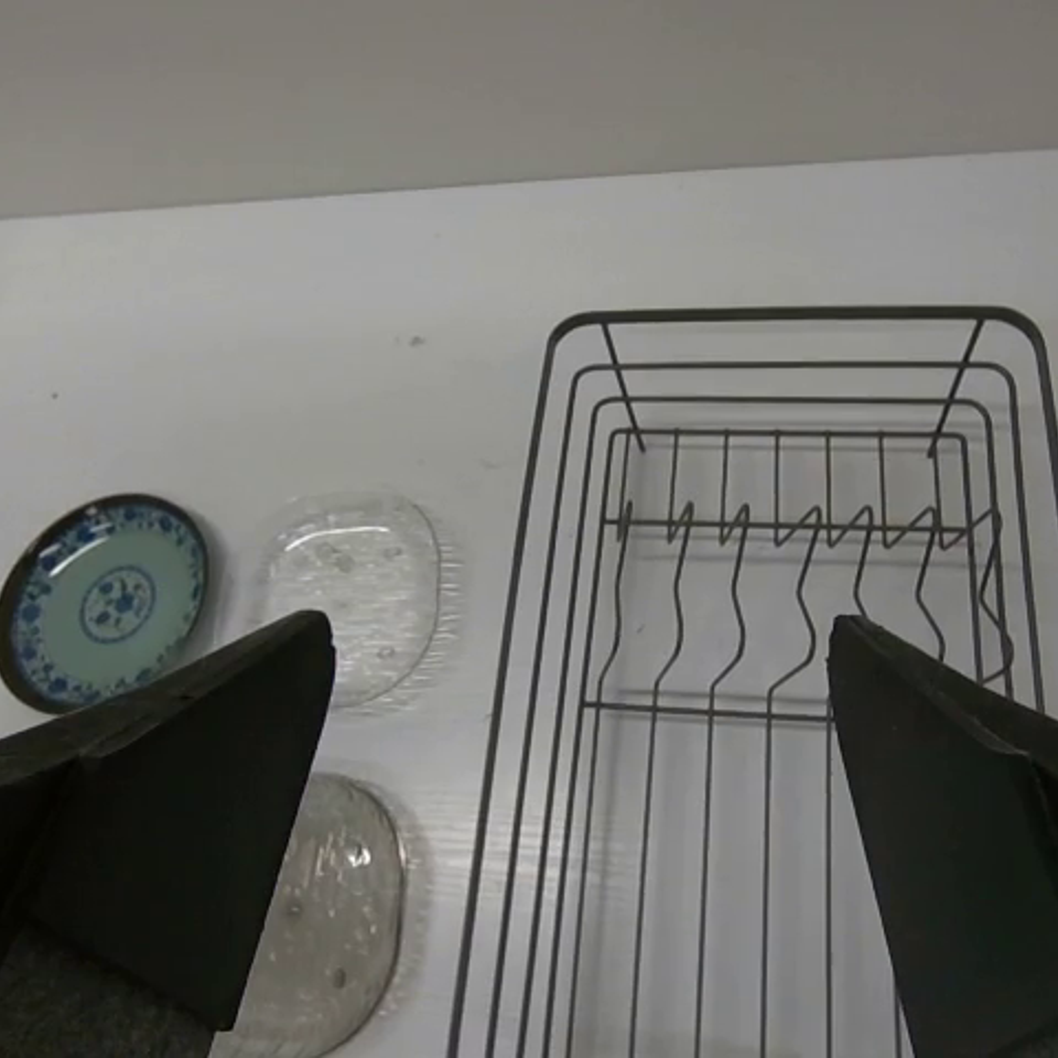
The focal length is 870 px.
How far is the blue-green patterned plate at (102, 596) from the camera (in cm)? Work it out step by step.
Real size ≈ 15.1 cm
Edge pixels: (13, 692), (189, 515)
Size in pixels = √((189 − 13)² + (692 − 515)²) = 250 px
Depth = focal length × real size / size in pixels = 870 × 15.1 / 250 = 52.5 cm
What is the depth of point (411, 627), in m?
0.528
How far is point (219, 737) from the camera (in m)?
0.108
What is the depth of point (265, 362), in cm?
62.9
